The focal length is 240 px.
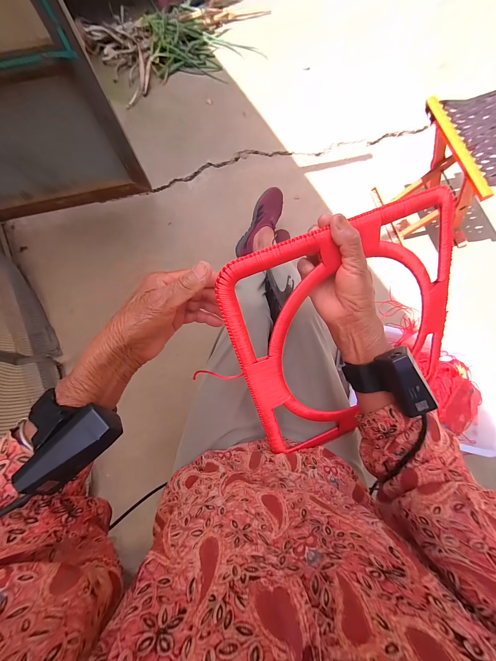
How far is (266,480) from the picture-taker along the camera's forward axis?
328 millimetres

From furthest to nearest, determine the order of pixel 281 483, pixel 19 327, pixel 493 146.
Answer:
pixel 19 327, pixel 493 146, pixel 281 483

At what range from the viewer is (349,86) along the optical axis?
1153 millimetres

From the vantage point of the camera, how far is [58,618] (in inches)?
6.48

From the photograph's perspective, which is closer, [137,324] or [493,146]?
[137,324]

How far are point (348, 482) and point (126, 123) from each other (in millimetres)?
1458

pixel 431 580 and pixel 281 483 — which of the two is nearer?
pixel 431 580

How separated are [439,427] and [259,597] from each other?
24.6cm

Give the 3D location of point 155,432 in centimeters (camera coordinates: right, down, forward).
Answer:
(-30.6, 33.8, 78.7)

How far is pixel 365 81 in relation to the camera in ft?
3.85

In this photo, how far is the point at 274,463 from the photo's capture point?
1.127ft

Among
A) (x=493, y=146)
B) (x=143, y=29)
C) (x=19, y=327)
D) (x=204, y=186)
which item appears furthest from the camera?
(x=143, y=29)

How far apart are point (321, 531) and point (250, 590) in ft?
0.26

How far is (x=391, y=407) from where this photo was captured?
0.28 metres

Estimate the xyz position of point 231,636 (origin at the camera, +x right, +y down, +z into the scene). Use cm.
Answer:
(-1.0, 19.1, 14.9)

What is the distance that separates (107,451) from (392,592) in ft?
2.73

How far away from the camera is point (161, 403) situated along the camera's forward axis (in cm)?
80.8

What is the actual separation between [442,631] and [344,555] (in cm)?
6.4

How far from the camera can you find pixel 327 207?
3.118ft

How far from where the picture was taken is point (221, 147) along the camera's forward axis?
1.02 metres

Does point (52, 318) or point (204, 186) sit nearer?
point (52, 318)

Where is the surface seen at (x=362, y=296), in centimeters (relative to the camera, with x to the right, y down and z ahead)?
(12.9, -3.9, 26.9)

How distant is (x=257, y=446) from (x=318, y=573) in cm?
20.9
